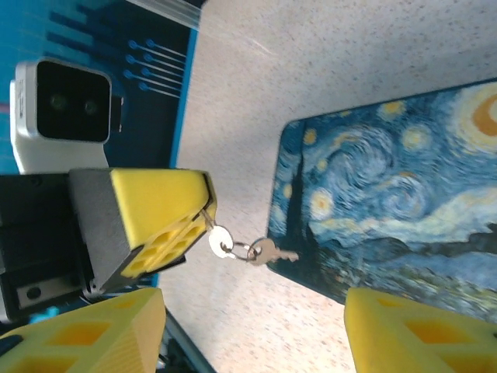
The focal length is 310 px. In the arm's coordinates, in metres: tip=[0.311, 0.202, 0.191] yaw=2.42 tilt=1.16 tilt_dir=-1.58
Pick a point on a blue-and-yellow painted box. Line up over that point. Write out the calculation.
Blue-and-yellow painted box: pixel (388, 210)
Where the gripper would land: (431, 295)
Offset right in the picture: about -0.015 m
Offset up in the picture: about 0.046 m
Picture right, in the arm's axes = (cos(yaw), sin(yaw)) = (cos(2.42), sin(2.42)) = (-0.751, 0.661)
Picture up, in the arm's axes = (-sin(yaw), cos(yaw)) = (-0.661, -0.751)
Move = offset right * picture right + offset up * picture up = -0.015 * (-0.751, 0.661) + 0.046 * (-0.661, -0.751) = (-0.019, -0.044) m
Goal = tip + move = (0.311, 0.202) + (-0.019, -0.044) = (0.292, 0.158) m
Distance to move = sqrt((-0.019)^2 + (-0.044)^2) = 0.048 m
Lined up to begin with (within 0.02 m)? 0.048 >= 0.02, so no
